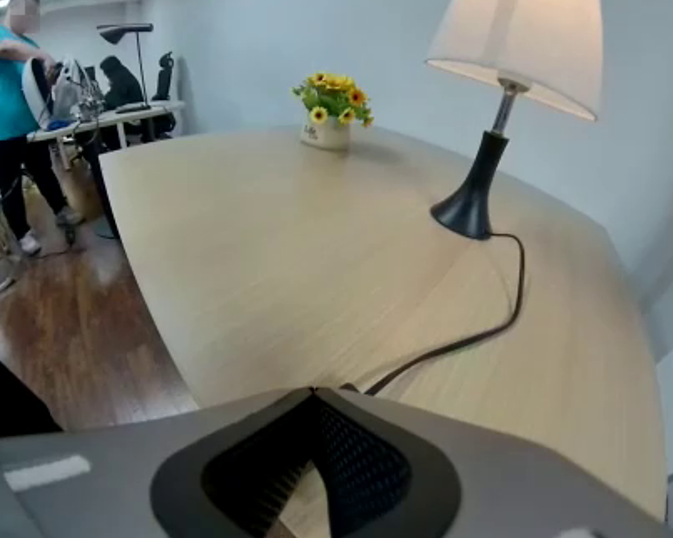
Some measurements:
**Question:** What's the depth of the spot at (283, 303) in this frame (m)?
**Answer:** 0.187m

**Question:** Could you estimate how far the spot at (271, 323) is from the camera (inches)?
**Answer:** 6.8in

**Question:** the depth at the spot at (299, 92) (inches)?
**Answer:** 19.6in

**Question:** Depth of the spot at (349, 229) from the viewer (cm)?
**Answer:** 28.3cm

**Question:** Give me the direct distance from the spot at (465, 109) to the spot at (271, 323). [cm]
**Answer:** 91.4cm

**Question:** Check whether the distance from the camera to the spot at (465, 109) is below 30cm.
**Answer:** no

